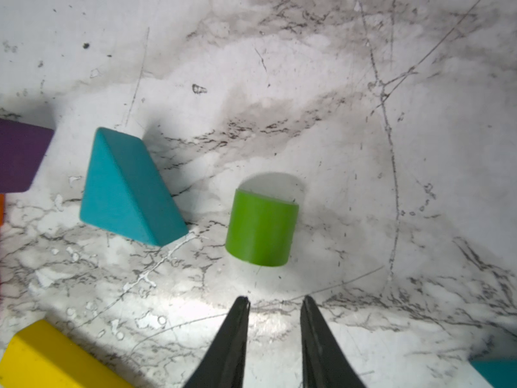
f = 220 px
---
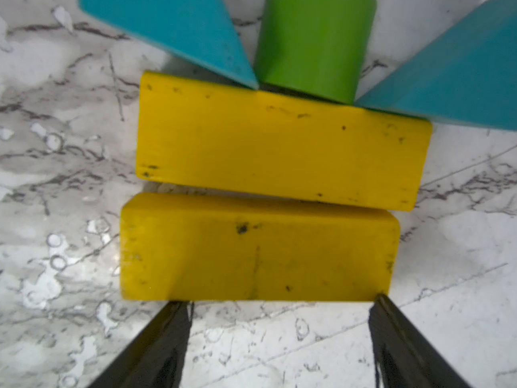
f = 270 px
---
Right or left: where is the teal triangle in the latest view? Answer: Right
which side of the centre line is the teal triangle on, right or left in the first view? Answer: Left
